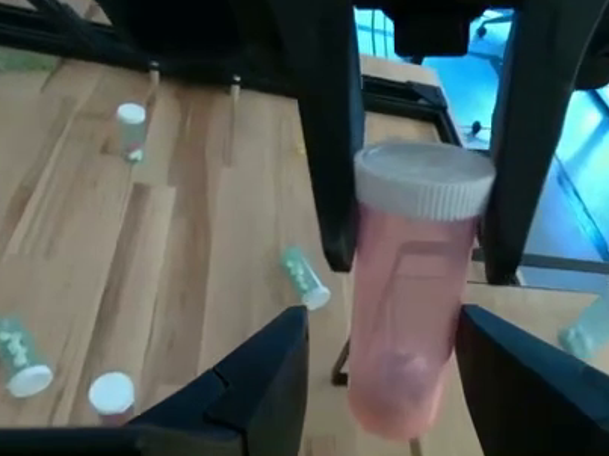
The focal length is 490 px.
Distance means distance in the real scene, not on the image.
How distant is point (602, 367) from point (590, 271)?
72 mm

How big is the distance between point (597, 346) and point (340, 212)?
0.284m

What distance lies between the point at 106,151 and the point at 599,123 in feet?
10.201

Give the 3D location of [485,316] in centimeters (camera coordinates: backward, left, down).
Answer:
(-9.5, -3.7, 1.8)

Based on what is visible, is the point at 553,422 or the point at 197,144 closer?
the point at 553,422

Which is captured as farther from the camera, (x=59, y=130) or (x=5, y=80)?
(x=5, y=80)

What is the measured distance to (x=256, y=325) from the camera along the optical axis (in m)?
0.450

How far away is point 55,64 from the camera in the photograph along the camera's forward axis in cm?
64.9

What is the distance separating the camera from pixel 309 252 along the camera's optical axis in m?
0.525

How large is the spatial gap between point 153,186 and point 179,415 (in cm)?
50.8

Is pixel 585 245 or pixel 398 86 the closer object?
pixel 398 86

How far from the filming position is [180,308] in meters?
0.447

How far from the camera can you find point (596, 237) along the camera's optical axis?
2.064 meters

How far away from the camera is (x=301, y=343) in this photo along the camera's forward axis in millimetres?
89

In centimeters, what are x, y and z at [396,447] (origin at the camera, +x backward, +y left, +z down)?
(-39.5, -7.7, 18.3)

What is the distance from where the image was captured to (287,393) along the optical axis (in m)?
0.079

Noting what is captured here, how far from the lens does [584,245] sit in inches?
78.87

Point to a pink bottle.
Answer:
[408, 301]
